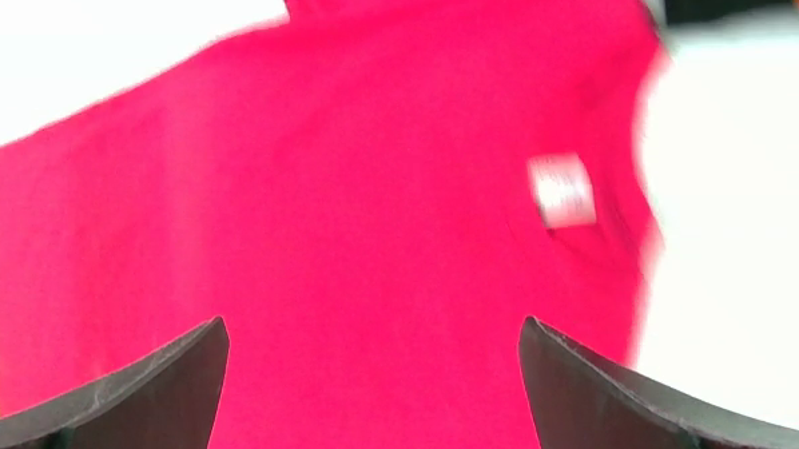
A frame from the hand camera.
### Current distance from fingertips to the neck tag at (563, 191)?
About 19.9 centimeters.

